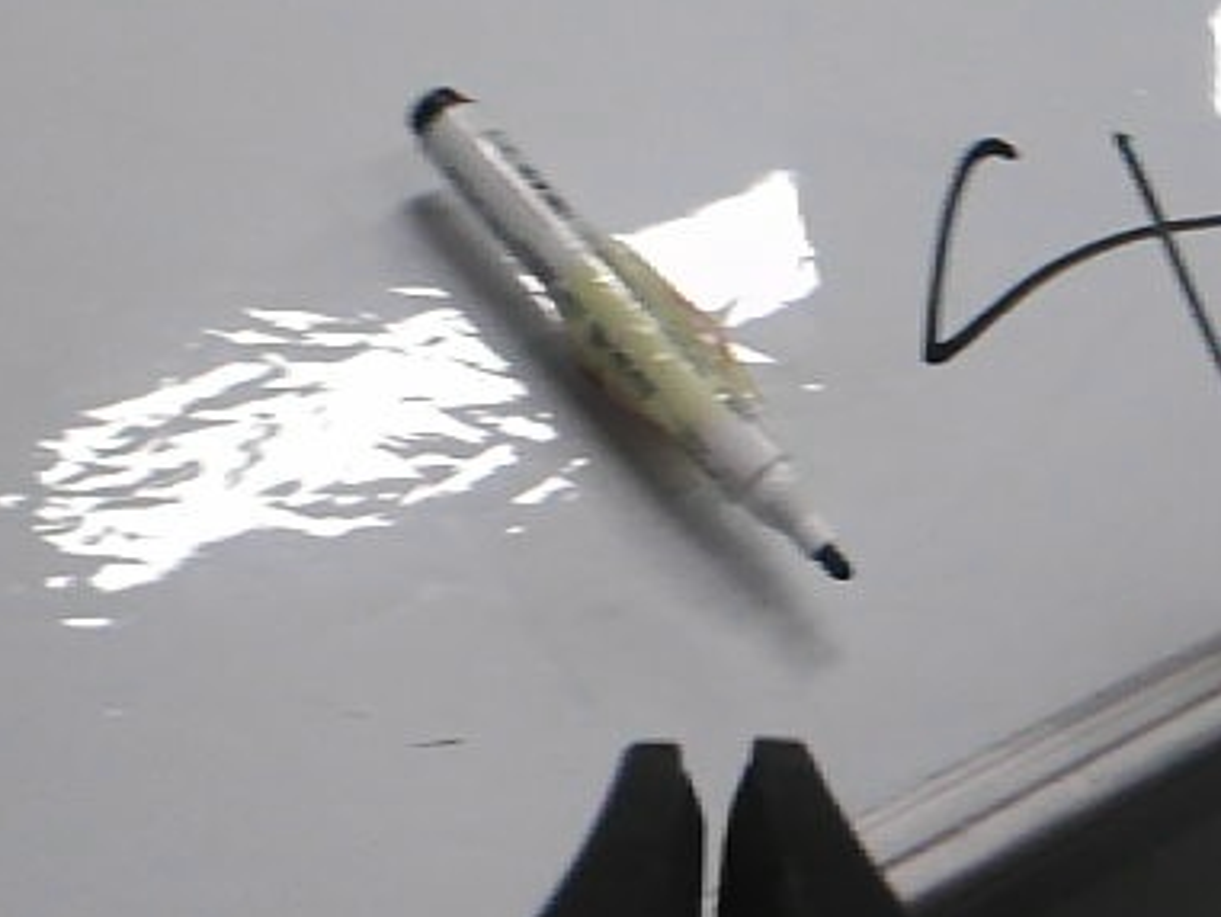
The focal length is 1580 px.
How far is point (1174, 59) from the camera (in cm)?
41.9
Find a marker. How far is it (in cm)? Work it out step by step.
Position in the image: (642, 341)
Edges: (418, 137), (797, 477)
Span in the image = √((797 - 418)² + (477 - 137)²) = 509 px
Real span ≈ 10.5 cm
Distance from the camera = focal length × real span / span in the image = 1580 × 10.5 / 509 = 32.6 cm
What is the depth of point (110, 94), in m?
0.334
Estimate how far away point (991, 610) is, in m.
0.327
